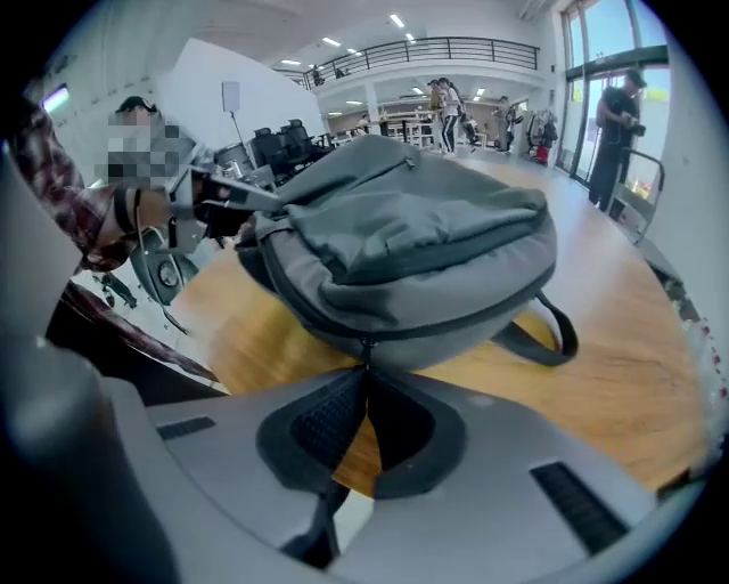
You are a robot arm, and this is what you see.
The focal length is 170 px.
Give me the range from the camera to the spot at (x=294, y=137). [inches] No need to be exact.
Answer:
96 in
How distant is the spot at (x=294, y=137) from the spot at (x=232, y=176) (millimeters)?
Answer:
1983 mm
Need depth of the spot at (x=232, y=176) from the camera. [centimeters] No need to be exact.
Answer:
128 cm
